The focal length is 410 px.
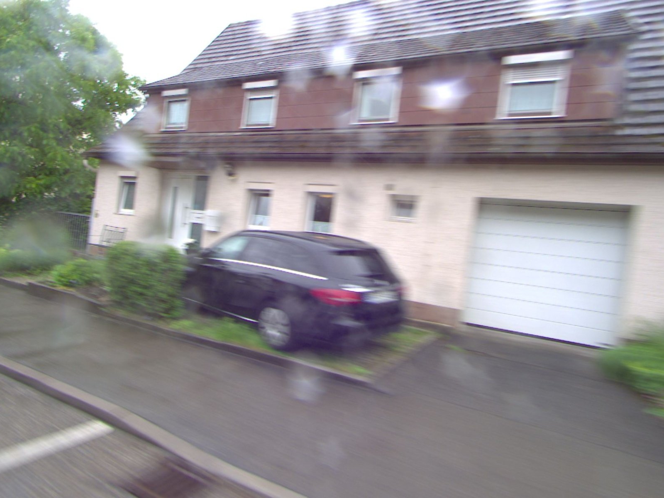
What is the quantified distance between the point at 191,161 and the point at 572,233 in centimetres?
758

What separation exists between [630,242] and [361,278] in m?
4.51

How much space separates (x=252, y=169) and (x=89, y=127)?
9.42 meters

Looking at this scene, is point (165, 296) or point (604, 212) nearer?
point (165, 296)

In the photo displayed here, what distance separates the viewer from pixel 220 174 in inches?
384

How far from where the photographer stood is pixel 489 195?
279 inches

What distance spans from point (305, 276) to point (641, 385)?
13.9 ft

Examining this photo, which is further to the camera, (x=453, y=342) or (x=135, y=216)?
(x=135, y=216)

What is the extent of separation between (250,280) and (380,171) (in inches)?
148

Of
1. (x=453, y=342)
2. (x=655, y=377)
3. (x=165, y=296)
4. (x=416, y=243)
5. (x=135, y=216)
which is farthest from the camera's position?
(x=135, y=216)

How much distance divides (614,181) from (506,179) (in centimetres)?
147

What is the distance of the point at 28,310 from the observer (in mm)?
6120

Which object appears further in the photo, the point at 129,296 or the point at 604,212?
the point at 604,212

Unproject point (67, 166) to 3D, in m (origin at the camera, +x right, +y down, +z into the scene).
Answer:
(-8.53, -2.54, 12.83)

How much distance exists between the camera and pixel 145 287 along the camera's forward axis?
585 cm

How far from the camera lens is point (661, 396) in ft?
15.6

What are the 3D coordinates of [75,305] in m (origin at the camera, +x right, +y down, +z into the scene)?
(-4.19, 0.89, 6.45)

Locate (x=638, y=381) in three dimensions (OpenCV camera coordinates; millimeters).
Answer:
(3720, 1553, 5147)

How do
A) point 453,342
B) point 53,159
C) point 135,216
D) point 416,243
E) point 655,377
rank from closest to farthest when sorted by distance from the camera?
1. point 655,377
2. point 453,342
3. point 416,243
4. point 135,216
5. point 53,159

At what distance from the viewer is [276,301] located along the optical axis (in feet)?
16.7

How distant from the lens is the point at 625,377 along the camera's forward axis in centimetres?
537

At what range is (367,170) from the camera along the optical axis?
26.5 ft

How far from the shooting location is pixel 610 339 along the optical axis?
6.68m
